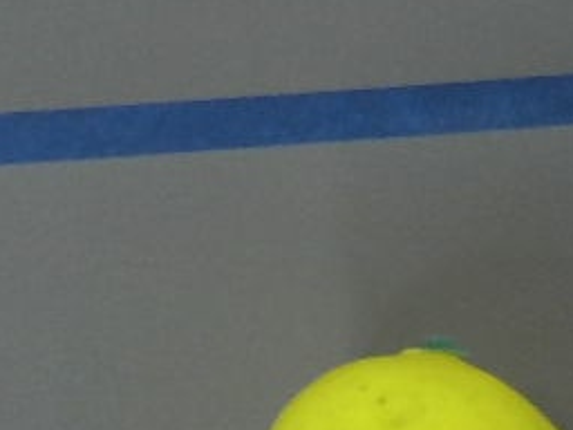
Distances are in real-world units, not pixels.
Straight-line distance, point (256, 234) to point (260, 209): 0.5 centimeters.
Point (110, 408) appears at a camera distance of 20.3 centimeters.
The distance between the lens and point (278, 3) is 21.1 centimeters.
